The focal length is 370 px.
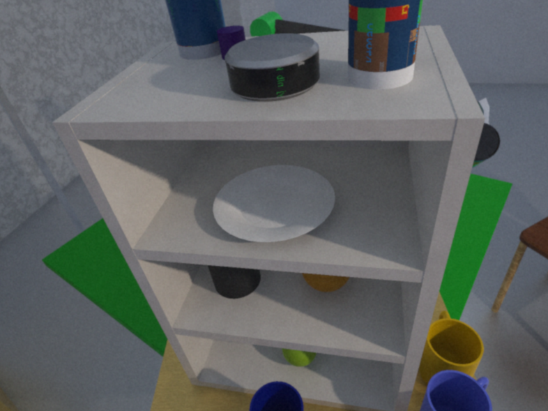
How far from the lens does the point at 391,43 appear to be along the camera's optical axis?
0.967 feet

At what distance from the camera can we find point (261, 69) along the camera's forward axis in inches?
11.97

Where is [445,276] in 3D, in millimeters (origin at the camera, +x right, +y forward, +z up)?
(361, 784, -150)

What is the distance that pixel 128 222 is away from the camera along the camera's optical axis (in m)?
0.43

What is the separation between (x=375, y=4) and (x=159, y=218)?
346 millimetres

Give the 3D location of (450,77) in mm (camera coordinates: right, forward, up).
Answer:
(153, 322, 111)

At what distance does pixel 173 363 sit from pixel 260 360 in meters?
0.17

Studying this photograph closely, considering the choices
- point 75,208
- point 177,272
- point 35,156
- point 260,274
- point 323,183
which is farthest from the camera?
point 75,208

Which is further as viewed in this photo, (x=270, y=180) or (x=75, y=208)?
(x=75, y=208)

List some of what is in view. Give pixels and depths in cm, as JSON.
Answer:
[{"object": "plate", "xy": [274, 203], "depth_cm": 47.3}, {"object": "mug", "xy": [450, 347], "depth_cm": 64.5}, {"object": "can", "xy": [273, 67], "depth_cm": 30.3}]

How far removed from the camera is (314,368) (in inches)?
25.32

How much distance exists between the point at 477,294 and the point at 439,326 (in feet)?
4.37

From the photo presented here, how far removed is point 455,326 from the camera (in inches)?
23.87

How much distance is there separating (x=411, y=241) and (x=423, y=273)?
42mm

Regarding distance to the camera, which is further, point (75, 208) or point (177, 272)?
point (75, 208)

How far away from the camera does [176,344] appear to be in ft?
1.89

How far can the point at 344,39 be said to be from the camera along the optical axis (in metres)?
0.44

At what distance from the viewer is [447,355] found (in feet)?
2.13
